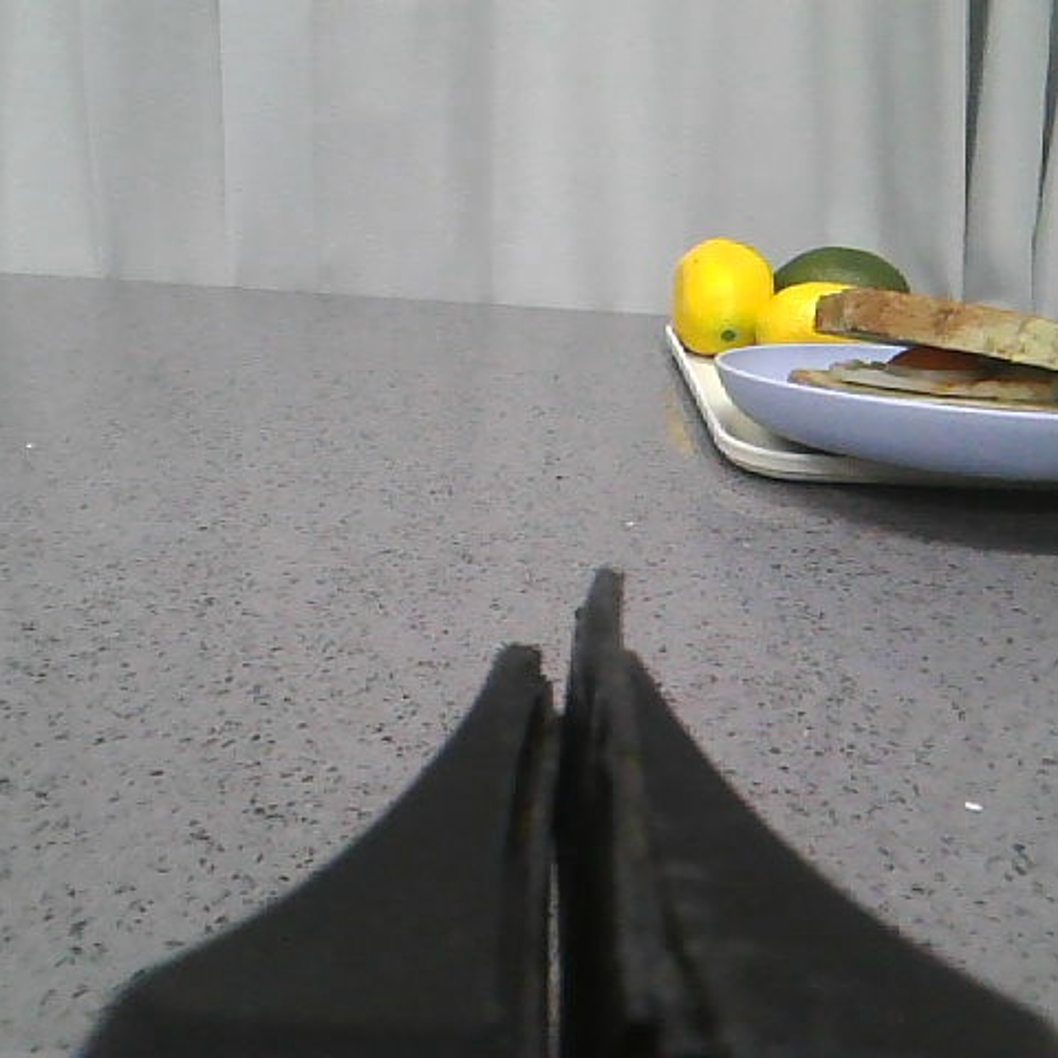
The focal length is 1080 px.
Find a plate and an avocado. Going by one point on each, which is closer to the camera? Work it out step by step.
Plate: pixel (975, 430), depth ≈ 38.9 cm
Avocado: pixel (843, 265), depth ≈ 63.9 cm
Compare the depths: 38.9 < 63.9
Closer to the camera: plate
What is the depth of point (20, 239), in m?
0.745
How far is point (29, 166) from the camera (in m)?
0.726
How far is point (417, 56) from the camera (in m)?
0.711
